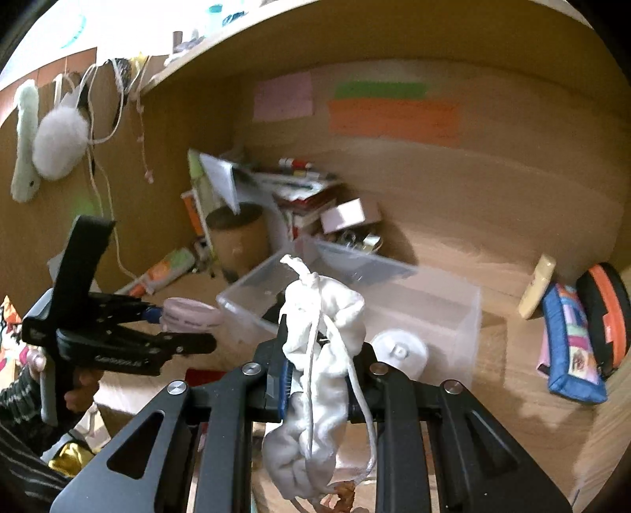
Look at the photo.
Distance of the spot at (125, 197) from the lens in cm?
=> 33.0 cm.
What's the distance to the spot at (417, 162) from the camera position in cm?
=> 31.9 cm.
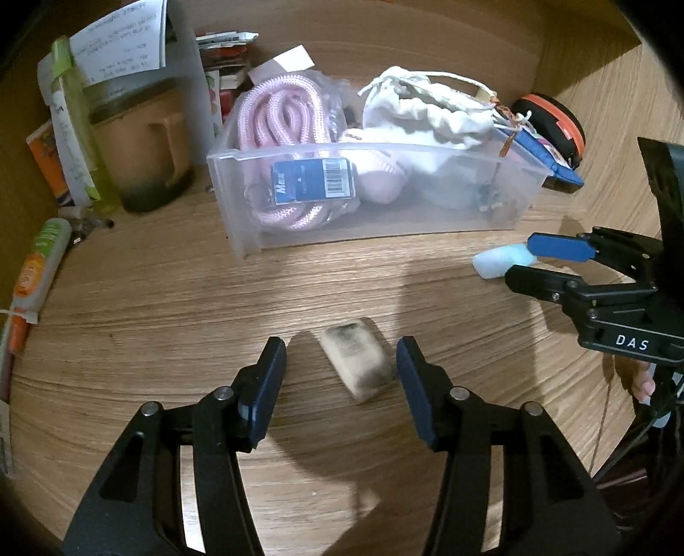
Distance of the spot at (314, 61) from the lens in cm?
=> 27.3 cm.
What's the distance to the spot at (411, 395) from the camera position in cm?
=> 9.1 cm.
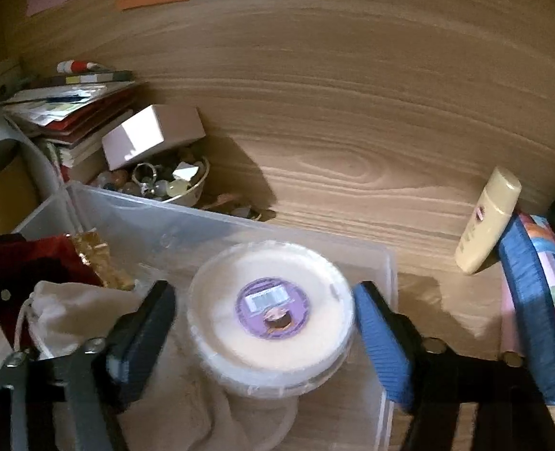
Distance of the spot at (44, 20) from the lens in cm?
=> 21.7 cm.
What's the distance to the spot at (29, 226) from the camera position in cm?
=> 16.4 cm.
